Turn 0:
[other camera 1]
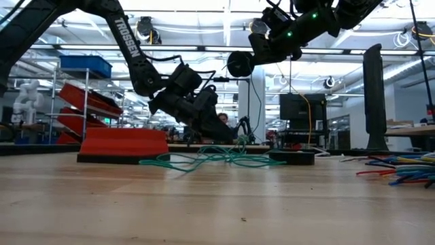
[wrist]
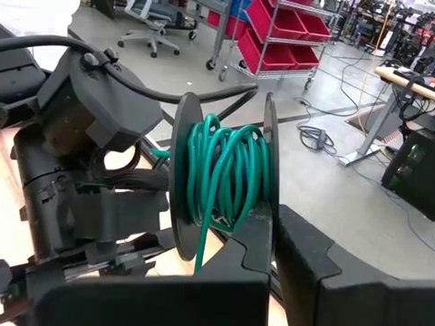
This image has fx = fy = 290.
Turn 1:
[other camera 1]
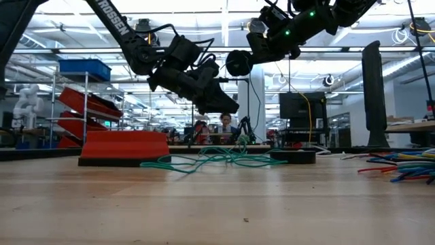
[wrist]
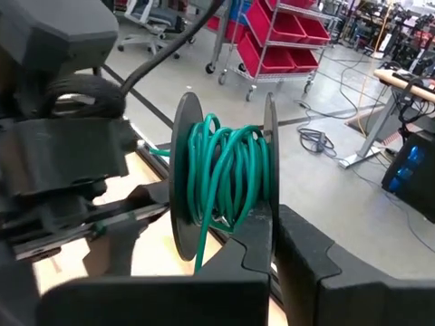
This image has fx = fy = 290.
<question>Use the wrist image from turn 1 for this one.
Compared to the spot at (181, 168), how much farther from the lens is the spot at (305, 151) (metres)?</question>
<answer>Just about 2.242 meters.</answer>
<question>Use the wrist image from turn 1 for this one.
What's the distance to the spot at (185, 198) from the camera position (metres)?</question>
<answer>Maybe 0.122 meters.</answer>
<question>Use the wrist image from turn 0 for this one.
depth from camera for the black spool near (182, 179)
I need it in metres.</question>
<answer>0.117 meters, roughly.</answer>
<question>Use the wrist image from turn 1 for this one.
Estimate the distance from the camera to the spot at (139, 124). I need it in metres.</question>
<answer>The depth is 2.137 meters.</answer>
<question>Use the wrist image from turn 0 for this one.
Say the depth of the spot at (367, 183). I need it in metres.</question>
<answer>Approximately 2.122 meters.</answer>
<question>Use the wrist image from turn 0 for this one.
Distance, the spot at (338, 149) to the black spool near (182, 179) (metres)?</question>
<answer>About 2.587 meters.</answer>
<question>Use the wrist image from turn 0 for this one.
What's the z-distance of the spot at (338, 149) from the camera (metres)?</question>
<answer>About 2.469 meters from the camera.</answer>
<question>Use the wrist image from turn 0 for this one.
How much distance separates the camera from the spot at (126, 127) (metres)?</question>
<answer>It's 0.214 meters away.</answer>
